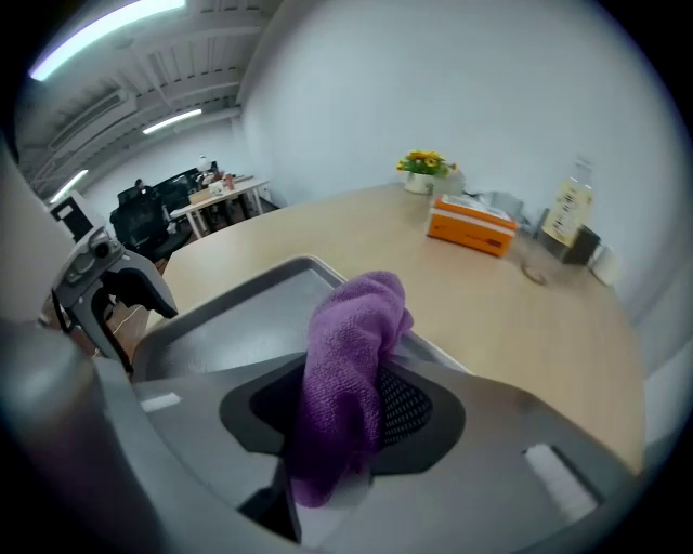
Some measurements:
From the camera's viewpoint, is point (240, 290) closer in than point (305, 334)?
[1] No
[2] Yes
=> 1
How far away from the viewer does point (434, 216) sit?
[1] 473 mm
[2] 271 mm
[3] 824 mm
=> 2
How far back from the lens is point (219, 149)?
[1] 764 mm
[2] 1763 mm
[3] 2678 mm
[4] 1161 mm
=> 3
